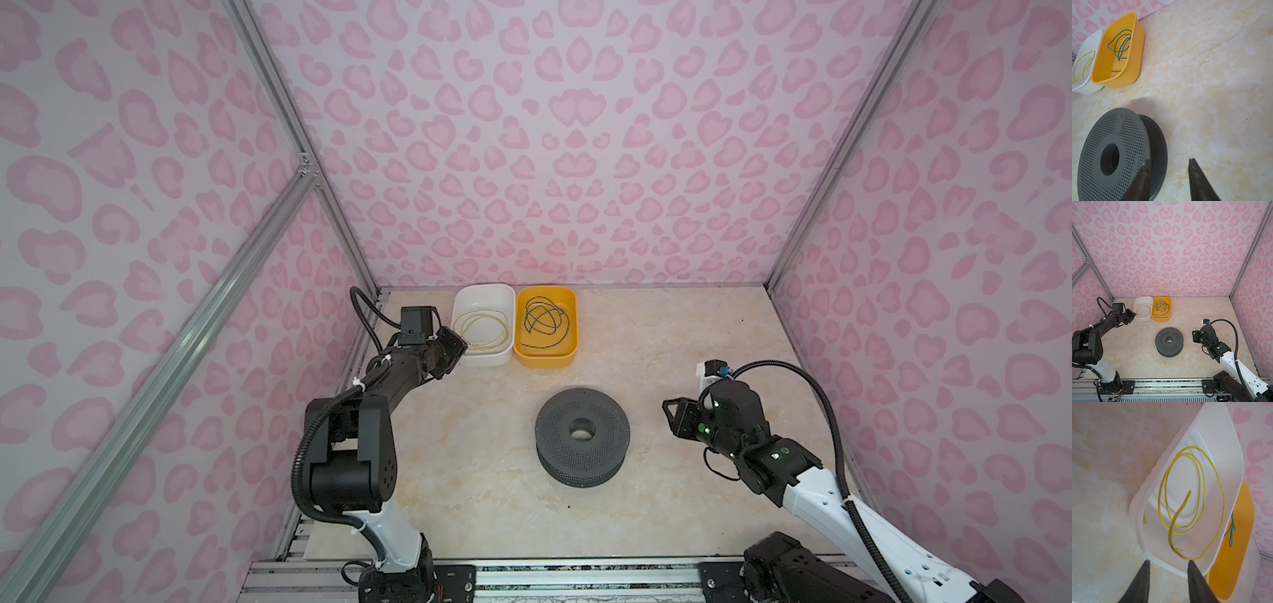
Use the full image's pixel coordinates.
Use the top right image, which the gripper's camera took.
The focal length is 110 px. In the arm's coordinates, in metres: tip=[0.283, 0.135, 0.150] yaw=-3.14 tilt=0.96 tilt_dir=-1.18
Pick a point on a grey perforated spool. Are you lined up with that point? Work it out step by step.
Grey perforated spool: at (1113, 156)
Spot straight below the gripper: (1202, 157)
Error right in the picture ≈ -0.200 m
Error up in the picture ≈ -0.002 m
Picture right, in the arm's axes = (cos(yaw), sin(yaw)) = (cos(-3.14), sin(-3.14)) = (-1.000, -0.002)
Picture up, in the arm's axes = (-sin(yaw), cos(yaw)) = (0.002, -1.000)
Move = error right × picture right + error up × picture up = -0.200 × (-1.000, -0.002) + (-0.002) × (0.002, -1.000) = (0.200, 0.002) m
Goal = tip + move = (0.283, 0.135) + (0.200, 0.002) = (0.483, 0.137) m
Length of the move = √(0.200² + 0.002²) = 0.200 m
Lined up (within 0.02 m)? 0.200 ≥ 0.02, so no
